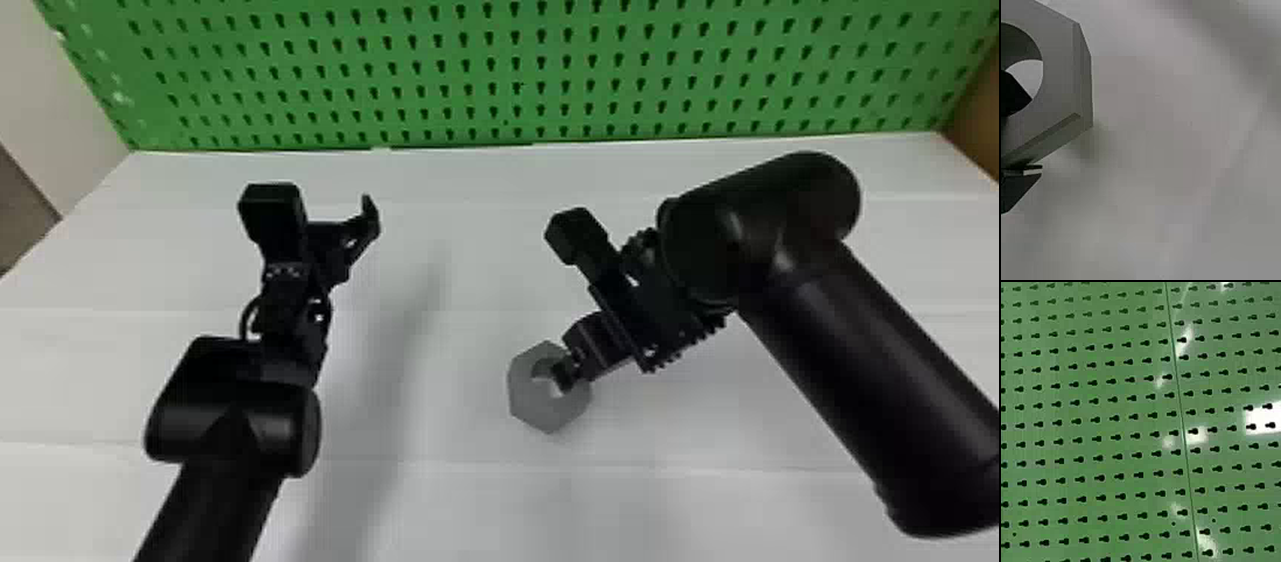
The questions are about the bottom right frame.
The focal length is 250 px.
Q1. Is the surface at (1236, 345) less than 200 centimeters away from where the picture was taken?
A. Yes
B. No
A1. A

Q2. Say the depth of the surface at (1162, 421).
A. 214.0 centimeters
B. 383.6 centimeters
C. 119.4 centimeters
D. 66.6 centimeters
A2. D

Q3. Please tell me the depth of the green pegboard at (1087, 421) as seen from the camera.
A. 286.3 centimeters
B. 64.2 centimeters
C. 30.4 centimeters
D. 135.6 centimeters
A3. B

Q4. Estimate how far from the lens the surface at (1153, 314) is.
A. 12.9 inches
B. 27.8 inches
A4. B

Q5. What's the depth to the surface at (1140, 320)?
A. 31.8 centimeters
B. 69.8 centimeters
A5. B

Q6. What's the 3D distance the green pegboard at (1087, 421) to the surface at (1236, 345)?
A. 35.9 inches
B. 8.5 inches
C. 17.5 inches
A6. C

